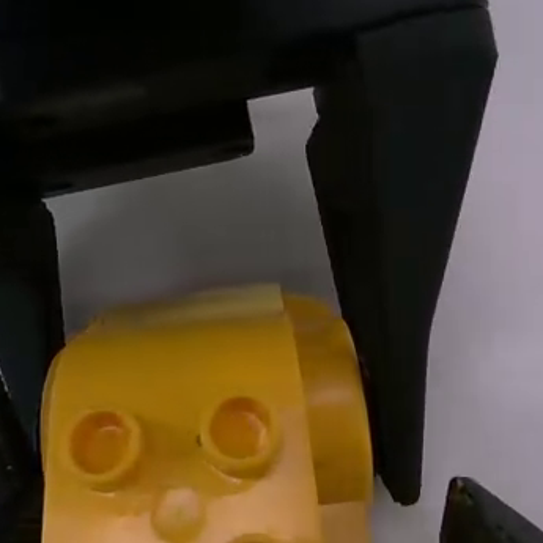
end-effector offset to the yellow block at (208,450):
Left 0.5 cm, up 2.5 cm, back 1.4 cm
